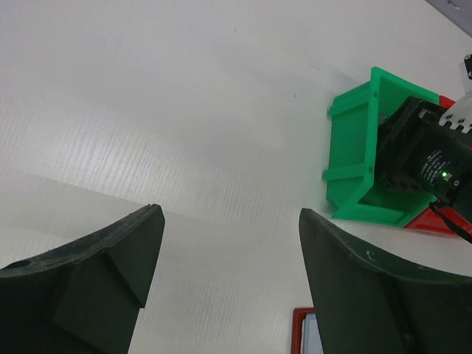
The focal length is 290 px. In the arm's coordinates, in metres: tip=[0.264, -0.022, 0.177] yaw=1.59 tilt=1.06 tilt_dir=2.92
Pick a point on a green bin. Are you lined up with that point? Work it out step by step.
Green bin: at (359, 197)
Going straight down, the gripper lands at: (172, 212)
Error right in the picture ≈ 0.200 m
Error up in the picture ≈ 0.019 m
Picture right, in the arm's axes = (cos(yaw), sin(yaw)) = (cos(1.59), sin(1.59)) = (-0.019, 1.000)
Picture up, in the arm's axes = (-sin(yaw), cos(yaw)) = (-1.000, -0.019)
Move = error right · picture right + error up · picture up = 0.200 · (-0.019, 1.000) + 0.019 · (-1.000, -0.019) = (-0.023, 0.200) m
Target = tip + move = (0.264, -0.022) + (-0.023, 0.200) = (0.241, 0.178) m
Distance to move = √((-0.023)² + 0.200²) = 0.201 m
Lined up (within 0.02 m)? 0.201 ≥ 0.02, so no
